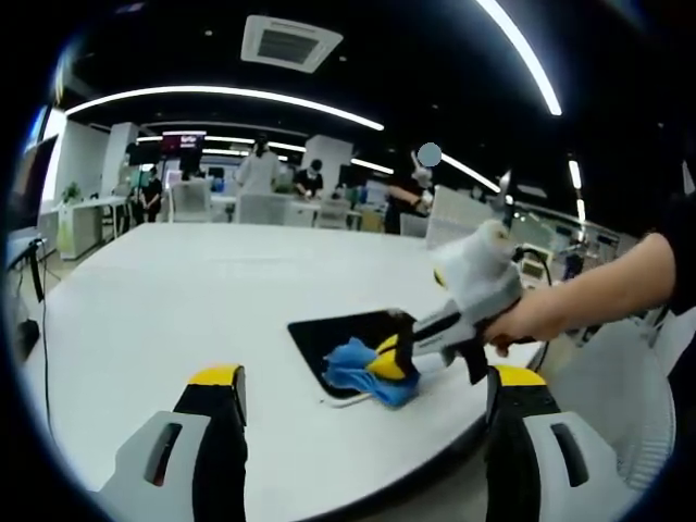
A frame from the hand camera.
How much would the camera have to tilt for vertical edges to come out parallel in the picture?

15°.

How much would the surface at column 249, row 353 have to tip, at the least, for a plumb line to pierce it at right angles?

0°.

